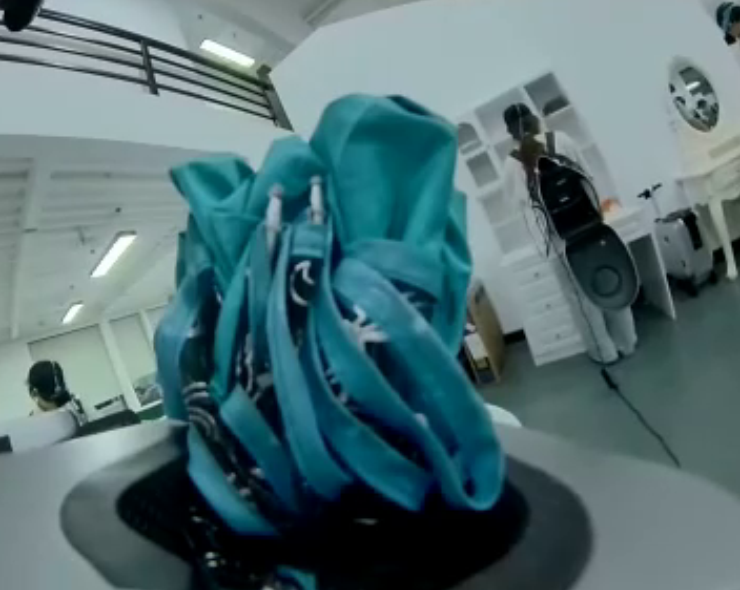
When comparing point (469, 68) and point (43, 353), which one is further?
point (43, 353)

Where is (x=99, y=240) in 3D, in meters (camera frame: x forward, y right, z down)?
(2.616, -2.872, -0.520)

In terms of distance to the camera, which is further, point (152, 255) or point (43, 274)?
point (152, 255)

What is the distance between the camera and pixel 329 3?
14.432 feet

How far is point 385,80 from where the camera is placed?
2.50 meters

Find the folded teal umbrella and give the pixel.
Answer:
[331, 309]

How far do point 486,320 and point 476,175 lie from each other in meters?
1.09

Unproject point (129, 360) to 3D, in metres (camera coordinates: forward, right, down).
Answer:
(4.919, -4.438, 1.363)

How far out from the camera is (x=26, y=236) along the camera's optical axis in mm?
1551

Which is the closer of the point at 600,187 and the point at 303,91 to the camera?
the point at 600,187

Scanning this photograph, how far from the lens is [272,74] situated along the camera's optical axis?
2964 mm

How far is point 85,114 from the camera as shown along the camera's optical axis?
1160 mm

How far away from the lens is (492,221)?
2331 millimetres

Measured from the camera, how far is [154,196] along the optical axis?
8.132 feet

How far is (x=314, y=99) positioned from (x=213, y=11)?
215.7cm

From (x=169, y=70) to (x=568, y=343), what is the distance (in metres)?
3.74

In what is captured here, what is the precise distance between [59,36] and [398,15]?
282.0 centimetres

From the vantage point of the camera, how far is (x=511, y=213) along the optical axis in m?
2.26
